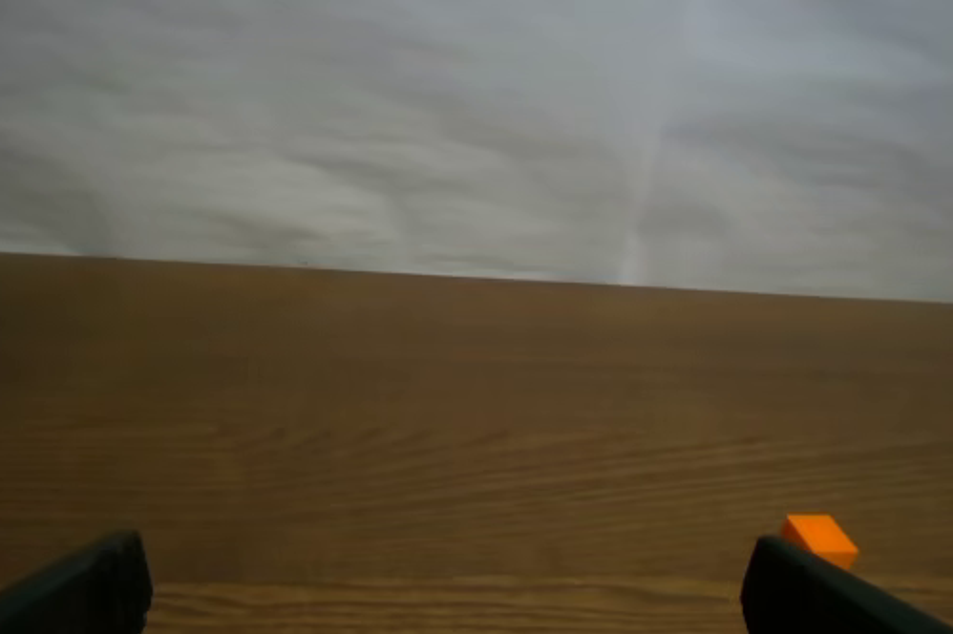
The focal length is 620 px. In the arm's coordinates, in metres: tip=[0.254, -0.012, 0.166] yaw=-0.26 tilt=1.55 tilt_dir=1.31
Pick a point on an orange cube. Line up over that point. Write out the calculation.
Orange cube: at (810, 531)
Spot straight below the gripper: below the image
Offset right in the image ≈ 0.202 m
Offset up in the image ≈ 0.186 m
Image right, in the arm's axes = (cos(yaw), sin(yaw)) = (cos(-0.26), sin(-0.26)) = (0.966, -0.257)
Image up, in the arm's axes = (-sin(yaw), cos(yaw)) = (0.257, 0.966)
Move = offset right × image right + offset up × image up = 0.202 × (0.966, -0.257) + 0.186 × (0.257, 0.966) = (0.243, 0.128) m
Goal = tip + move = (0.254, -0.012) + (0.243, 0.128) = (0.497, 0.116) m
Length of the move = √(0.243² + 0.128²) = 0.275 m
Lined up already (within 0.02 m)? 0.275 ≥ 0.02, so no
